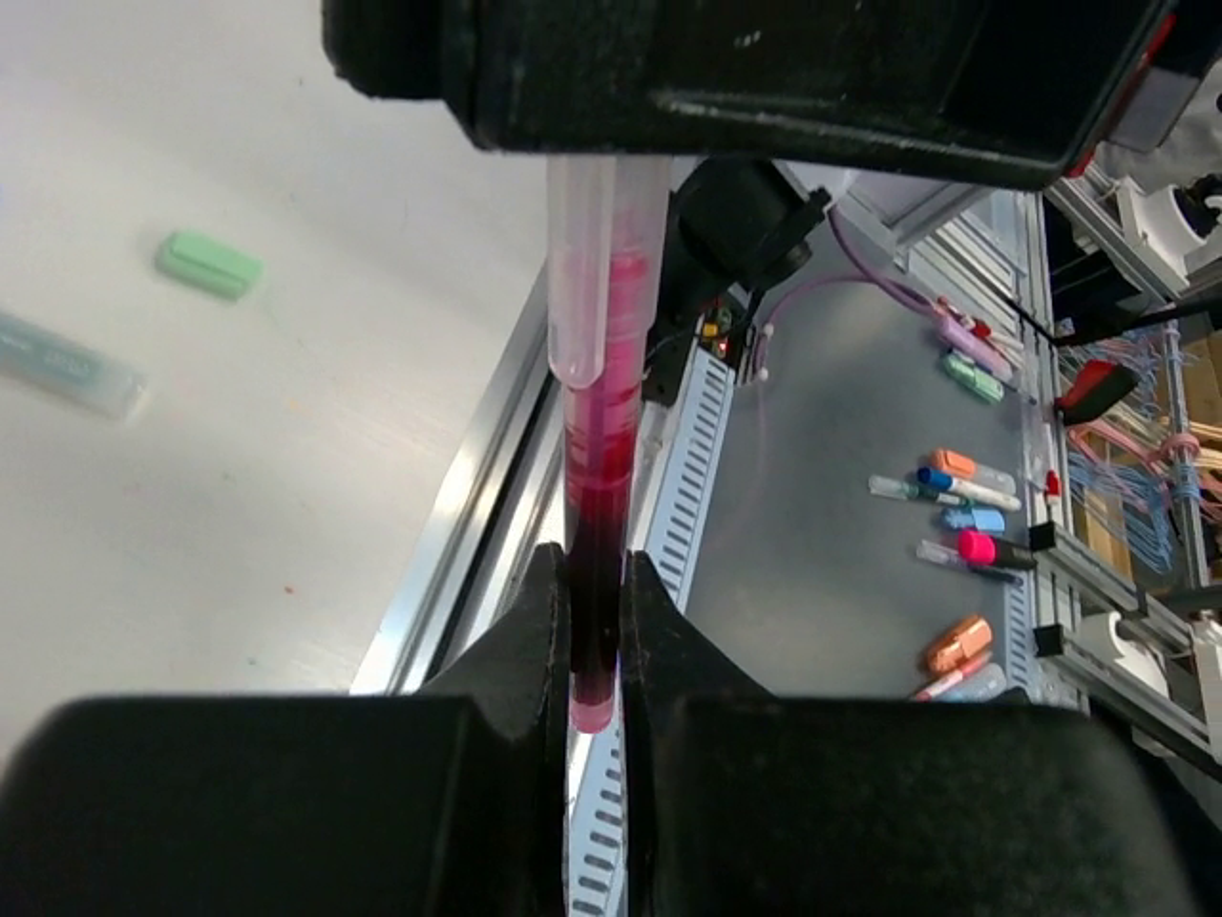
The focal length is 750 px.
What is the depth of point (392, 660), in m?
0.37
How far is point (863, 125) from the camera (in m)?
0.07
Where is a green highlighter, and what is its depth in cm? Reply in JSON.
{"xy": [193, 258], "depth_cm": 37.1}
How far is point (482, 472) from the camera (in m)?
0.43
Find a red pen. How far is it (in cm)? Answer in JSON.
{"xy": [965, 669], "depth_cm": 59.1}
